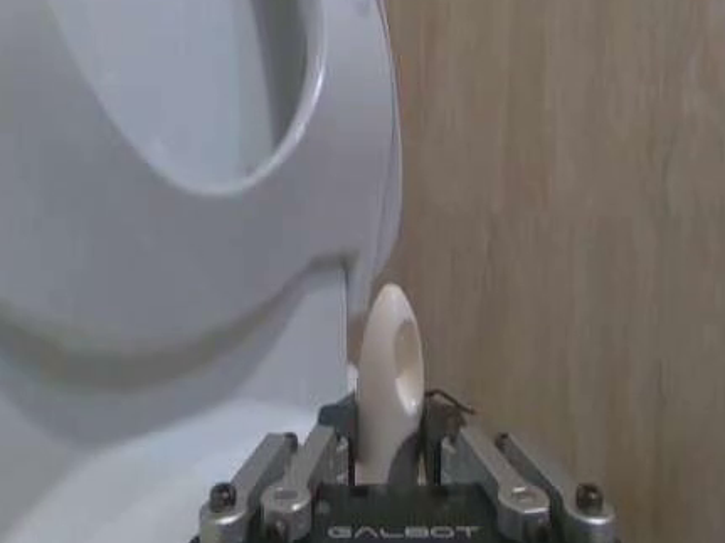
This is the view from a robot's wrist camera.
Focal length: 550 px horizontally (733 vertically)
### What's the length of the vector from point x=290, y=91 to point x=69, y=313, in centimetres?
roughly 21.1 cm

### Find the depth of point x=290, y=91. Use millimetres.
Somewhere near 409 mm.

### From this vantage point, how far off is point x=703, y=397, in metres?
Depth: 0.602 m.

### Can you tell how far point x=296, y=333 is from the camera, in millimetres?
About 410 mm from the camera.

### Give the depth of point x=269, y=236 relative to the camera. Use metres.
Its depth is about 0.354 m.

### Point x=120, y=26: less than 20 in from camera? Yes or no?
yes

